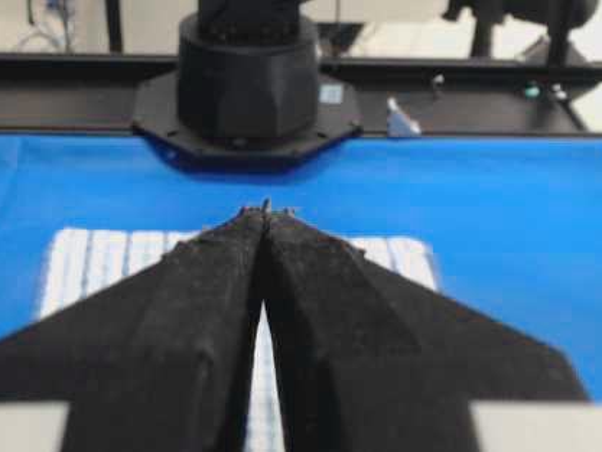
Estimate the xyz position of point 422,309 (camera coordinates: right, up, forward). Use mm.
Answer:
(13, -9, 98)

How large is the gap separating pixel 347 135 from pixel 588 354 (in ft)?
1.073

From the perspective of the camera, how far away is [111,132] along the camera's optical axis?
863mm

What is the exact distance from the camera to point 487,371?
81 mm

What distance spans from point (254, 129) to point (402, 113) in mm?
163

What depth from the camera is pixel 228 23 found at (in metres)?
0.781

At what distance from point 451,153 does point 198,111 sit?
0.232m

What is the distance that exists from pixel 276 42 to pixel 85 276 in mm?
280

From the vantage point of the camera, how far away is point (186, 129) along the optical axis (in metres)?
0.842

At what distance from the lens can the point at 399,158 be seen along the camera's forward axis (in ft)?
2.732

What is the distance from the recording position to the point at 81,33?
62.15 inches

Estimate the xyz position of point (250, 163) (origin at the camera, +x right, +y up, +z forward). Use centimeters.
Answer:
(-4.4, 5.5, 80.9)

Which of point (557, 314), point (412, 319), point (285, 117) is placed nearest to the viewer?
point (412, 319)

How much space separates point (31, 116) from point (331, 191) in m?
0.325

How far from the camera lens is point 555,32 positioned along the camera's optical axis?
1.042 m

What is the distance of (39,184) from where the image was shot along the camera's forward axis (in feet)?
2.520

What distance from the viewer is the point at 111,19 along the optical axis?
152.8 centimetres

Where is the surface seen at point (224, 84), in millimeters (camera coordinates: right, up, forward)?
(-66, 123, 793)

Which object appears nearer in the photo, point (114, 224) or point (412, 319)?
point (412, 319)

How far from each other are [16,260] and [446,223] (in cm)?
33.5

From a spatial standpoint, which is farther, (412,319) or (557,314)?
(557,314)

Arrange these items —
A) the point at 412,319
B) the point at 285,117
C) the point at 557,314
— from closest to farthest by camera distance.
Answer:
1. the point at 412,319
2. the point at 557,314
3. the point at 285,117

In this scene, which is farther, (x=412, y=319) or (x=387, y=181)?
(x=387, y=181)
